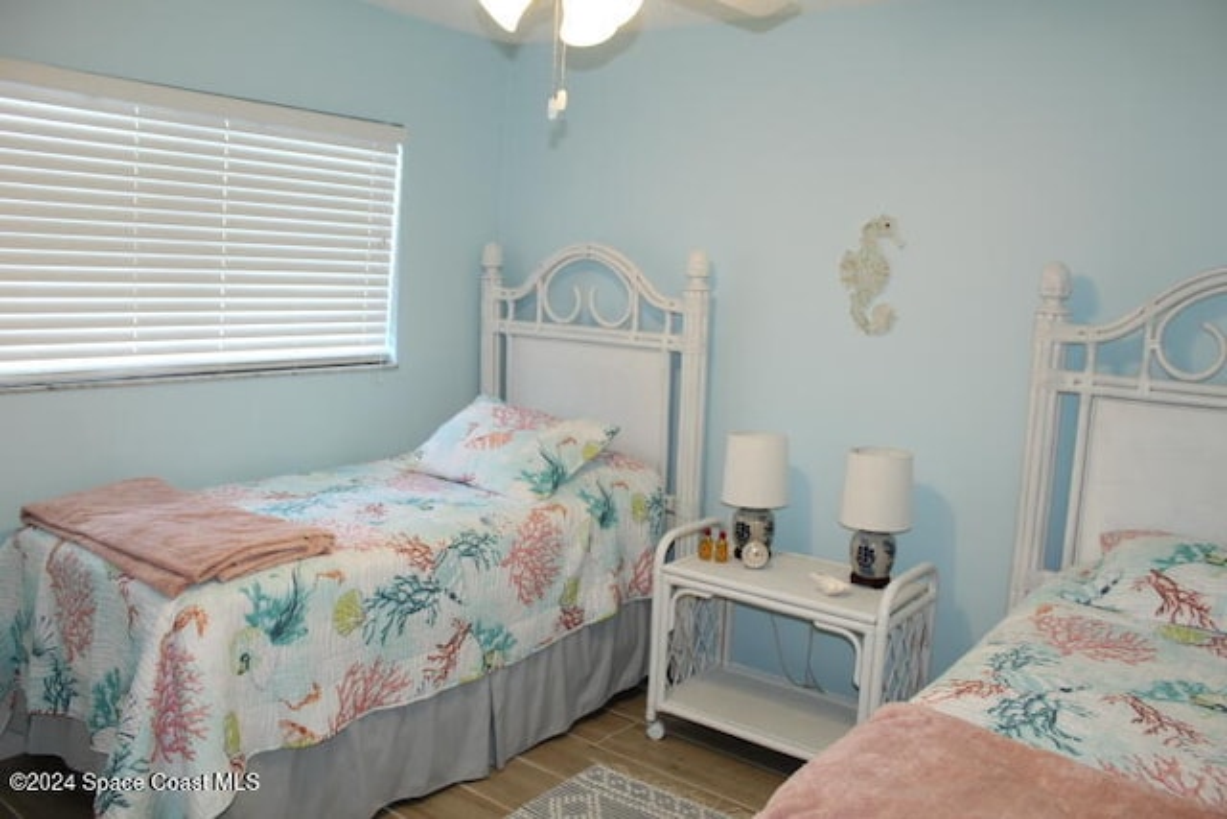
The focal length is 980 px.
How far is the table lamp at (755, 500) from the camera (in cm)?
305.3
